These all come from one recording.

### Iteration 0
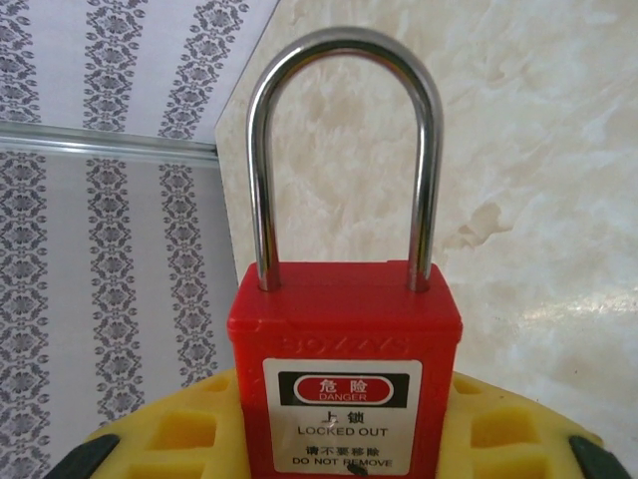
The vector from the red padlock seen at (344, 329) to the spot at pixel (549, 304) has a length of 9.6 inches.
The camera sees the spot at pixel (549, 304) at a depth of 10.2 inches.
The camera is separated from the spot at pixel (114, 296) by 27.4 inches.

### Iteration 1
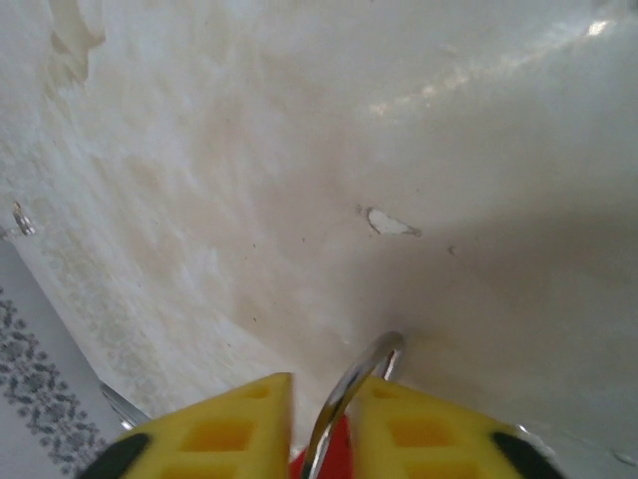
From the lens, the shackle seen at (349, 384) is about 3.3 inches away.

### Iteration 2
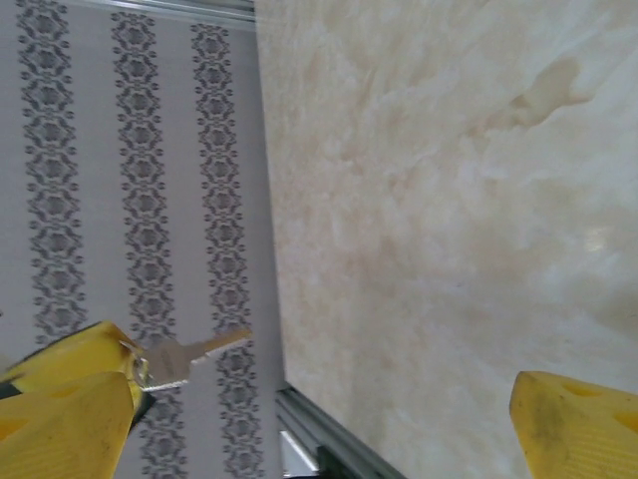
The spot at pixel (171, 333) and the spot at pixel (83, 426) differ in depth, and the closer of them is the spot at pixel (83, 426).
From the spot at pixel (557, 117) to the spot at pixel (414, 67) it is 5.3 inches.
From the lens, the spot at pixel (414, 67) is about 11.8 inches away.

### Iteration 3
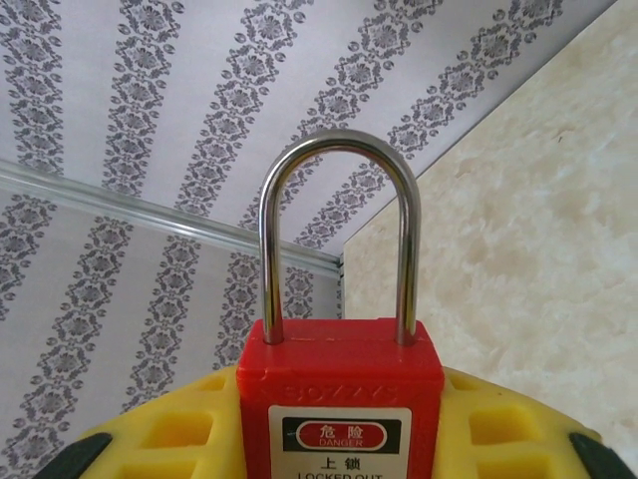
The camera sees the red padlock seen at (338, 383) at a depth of 3.0 inches.

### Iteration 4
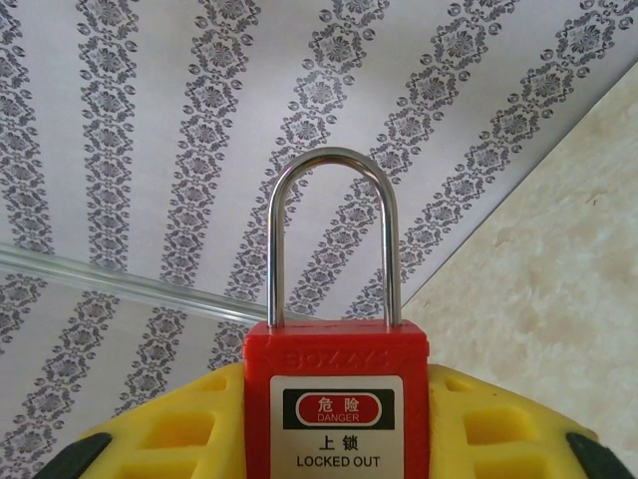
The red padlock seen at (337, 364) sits 3.2 inches from the camera.
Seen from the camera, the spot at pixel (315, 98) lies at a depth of 20.8 inches.

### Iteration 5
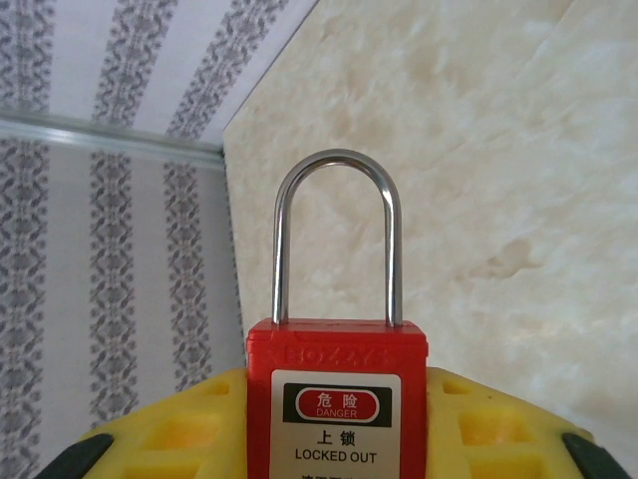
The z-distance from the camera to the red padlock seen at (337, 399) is 3.2 inches.
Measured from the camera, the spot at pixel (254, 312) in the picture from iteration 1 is 5.4 inches away.
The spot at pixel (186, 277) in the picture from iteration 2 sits 27.3 inches from the camera.
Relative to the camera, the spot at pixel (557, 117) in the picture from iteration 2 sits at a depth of 7.8 inches.
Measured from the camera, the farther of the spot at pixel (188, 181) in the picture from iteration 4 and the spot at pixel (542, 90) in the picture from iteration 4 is the spot at pixel (188, 181) in the picture from iteration 4.
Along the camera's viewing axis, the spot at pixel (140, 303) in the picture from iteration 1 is 9.2 inches out.
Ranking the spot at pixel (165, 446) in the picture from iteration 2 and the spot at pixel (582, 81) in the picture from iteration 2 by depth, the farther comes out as the spot at pixel (165, 446) in the picture from iteration 2.
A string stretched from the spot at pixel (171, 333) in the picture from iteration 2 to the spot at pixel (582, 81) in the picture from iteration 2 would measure 26.2 inches.
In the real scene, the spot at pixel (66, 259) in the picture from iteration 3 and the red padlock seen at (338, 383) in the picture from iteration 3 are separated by 30.0 inches, point to point.
